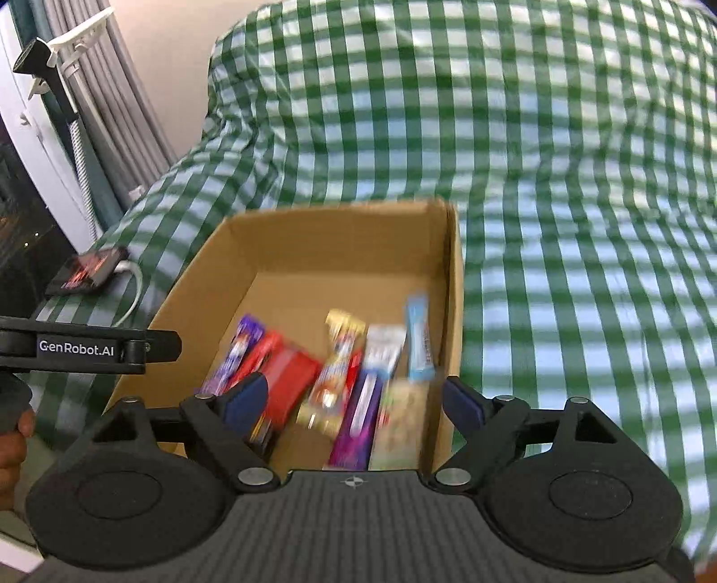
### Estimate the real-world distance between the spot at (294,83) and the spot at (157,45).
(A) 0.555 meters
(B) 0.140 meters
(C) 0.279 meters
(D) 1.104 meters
(A) 0.555 meters

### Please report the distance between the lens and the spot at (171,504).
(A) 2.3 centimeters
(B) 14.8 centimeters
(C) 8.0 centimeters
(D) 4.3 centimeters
(D) 4.3 centimeters

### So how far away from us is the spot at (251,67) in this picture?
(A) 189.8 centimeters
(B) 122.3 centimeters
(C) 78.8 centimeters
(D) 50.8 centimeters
(D) 50.8 centimeters

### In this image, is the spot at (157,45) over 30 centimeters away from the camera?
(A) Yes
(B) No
(A) Yes

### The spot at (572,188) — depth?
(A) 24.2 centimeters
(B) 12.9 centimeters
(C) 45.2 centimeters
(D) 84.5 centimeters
(C) 45.2 centimeters

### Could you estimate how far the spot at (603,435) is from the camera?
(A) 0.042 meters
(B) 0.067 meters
(B) 0.067 meters

